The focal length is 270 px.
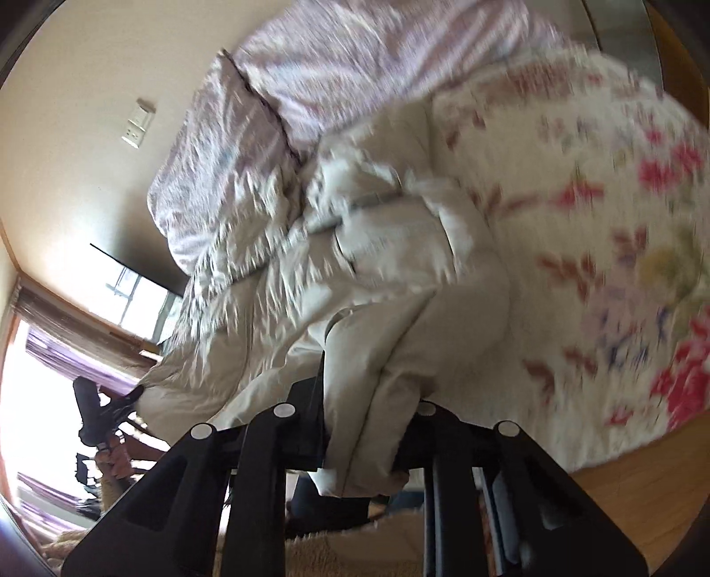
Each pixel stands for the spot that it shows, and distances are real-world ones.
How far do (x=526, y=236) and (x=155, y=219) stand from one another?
107.2 centimetres

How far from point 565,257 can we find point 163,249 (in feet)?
4.87

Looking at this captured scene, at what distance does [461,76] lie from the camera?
1.017 feet

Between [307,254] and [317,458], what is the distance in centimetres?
25.1

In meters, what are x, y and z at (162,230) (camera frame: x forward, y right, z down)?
(0.796, -0.690, -0.208)

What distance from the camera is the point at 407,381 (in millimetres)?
83

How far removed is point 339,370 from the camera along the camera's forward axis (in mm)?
84

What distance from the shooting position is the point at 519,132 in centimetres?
22.4

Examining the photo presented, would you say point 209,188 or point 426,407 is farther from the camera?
point 209,188

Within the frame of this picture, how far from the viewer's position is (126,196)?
2.661 ft

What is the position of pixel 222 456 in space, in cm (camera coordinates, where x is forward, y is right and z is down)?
(6.2, -3.8, 4.9)

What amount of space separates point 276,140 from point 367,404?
0.57 m

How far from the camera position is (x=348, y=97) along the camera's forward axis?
403 mm

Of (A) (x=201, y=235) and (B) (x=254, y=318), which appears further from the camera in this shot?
(A) (x=201, y=235)

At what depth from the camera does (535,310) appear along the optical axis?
15.8cm

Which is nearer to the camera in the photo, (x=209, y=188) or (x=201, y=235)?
(x=209, y=188)

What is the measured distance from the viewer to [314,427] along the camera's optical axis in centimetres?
7.2
